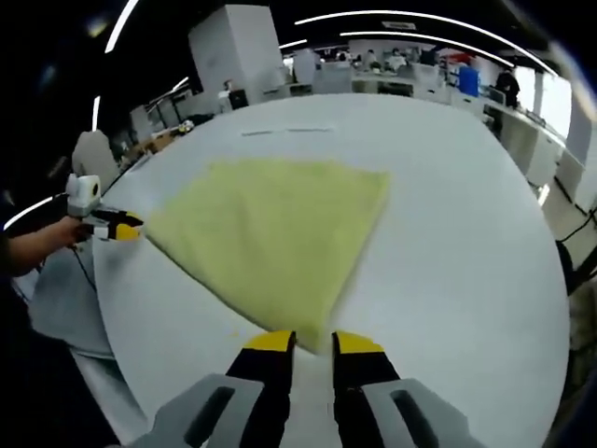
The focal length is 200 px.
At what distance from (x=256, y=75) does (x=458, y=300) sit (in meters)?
3.267

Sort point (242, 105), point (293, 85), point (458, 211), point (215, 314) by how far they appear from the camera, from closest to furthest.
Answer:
point (215, 314)
point (458, 211)
point (293, 85)
point (242, 105)

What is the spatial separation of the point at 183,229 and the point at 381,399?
0.289 m

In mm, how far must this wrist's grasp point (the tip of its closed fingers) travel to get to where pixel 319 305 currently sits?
16

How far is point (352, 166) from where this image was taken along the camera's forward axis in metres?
0.269

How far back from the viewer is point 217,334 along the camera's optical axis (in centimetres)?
14.1

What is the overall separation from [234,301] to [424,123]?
1.810 feet

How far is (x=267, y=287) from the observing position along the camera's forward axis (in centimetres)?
15.8

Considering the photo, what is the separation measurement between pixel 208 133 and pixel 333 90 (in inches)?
50.60

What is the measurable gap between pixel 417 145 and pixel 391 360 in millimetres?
351

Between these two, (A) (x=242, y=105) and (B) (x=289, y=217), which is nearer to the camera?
(B) (x=289, y=217)

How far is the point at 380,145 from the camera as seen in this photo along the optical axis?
12.17 inches

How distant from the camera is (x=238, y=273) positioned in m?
0.172

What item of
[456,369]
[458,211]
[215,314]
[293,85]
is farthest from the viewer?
[293,85]

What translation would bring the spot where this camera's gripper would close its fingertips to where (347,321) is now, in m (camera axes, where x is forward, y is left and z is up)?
(0.006, -0.016, -0.003)

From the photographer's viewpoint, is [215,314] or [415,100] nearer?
[215,314]

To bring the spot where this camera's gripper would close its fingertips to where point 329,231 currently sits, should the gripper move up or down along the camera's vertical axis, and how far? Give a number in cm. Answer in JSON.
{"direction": "up", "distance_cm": 6.4}

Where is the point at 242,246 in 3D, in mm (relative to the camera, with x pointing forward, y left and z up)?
(191, 66, -6)

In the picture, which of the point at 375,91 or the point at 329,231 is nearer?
the point at 329,231

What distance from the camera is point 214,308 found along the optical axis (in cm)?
15.9

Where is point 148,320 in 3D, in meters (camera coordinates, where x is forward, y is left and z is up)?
(0.157, 0.183, -0.091)

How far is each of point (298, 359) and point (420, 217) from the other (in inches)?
6.89

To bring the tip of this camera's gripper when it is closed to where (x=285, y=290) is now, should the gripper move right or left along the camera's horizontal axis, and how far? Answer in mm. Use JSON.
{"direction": "left", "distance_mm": 30}

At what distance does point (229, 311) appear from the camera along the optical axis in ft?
0.507

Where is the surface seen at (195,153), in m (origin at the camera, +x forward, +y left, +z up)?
(0.531, 0.376, 0.289)

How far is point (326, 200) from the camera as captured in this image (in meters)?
0.217

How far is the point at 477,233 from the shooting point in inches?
6.07
